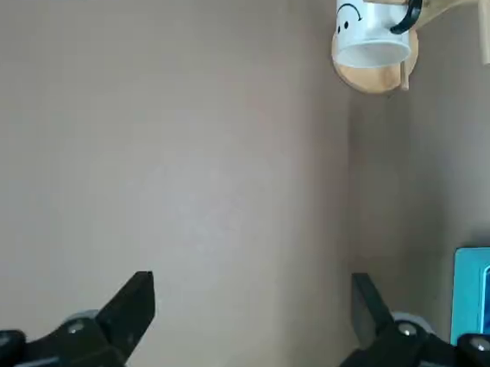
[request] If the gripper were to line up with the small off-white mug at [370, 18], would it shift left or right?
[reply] right
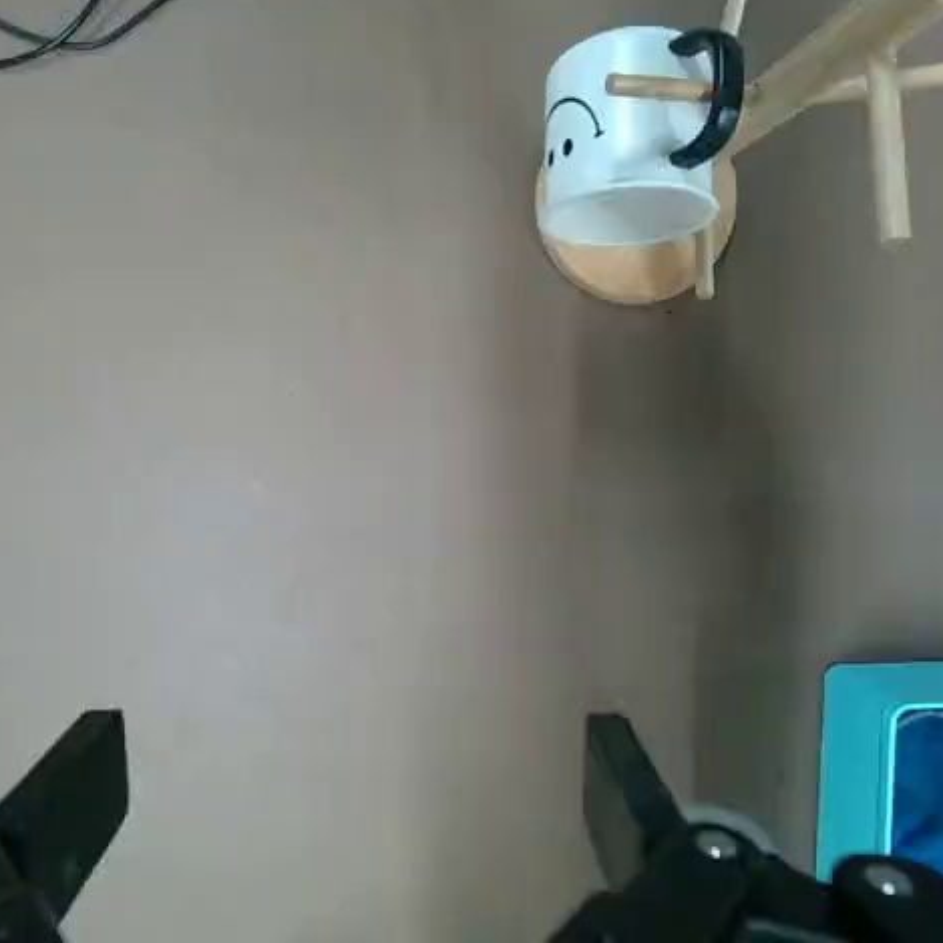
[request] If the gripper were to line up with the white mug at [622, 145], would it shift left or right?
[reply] right
